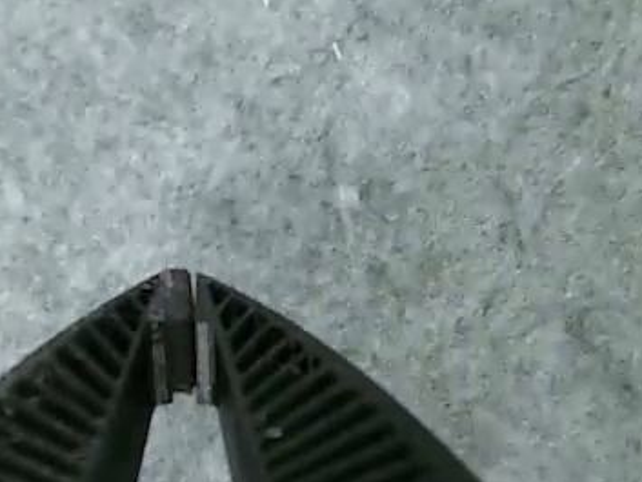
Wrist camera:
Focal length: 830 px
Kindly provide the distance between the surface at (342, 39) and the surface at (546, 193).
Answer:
around 1.7 inches
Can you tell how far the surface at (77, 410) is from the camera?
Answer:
around 3.8 inches
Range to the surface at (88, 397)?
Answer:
around 3.8 inches
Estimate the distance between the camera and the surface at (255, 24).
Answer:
around 4.9 inches
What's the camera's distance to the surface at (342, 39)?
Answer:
around 5.0 inches
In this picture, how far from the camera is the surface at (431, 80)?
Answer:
around 5.2 inches
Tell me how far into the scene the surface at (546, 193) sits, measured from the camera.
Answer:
around 5.6 inches
